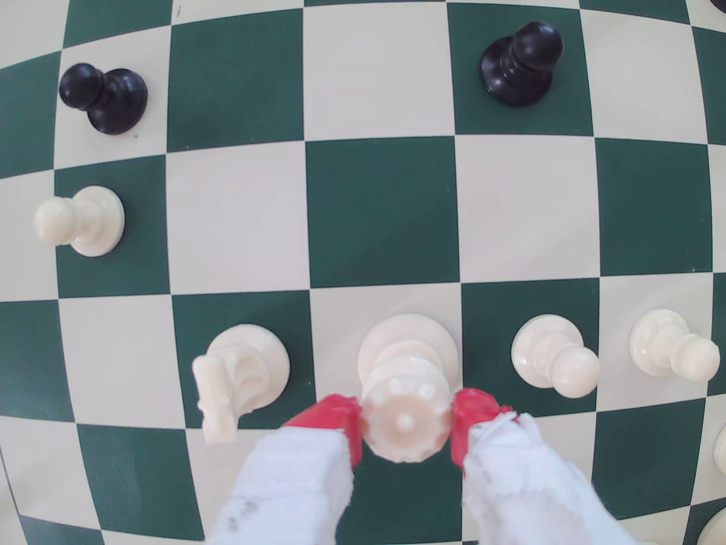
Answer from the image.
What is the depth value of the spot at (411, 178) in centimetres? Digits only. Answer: 15.0
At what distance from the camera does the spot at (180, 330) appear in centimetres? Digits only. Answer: 15.4
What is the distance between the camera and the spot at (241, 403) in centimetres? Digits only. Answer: 13.3
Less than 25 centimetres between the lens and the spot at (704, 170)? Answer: Yes
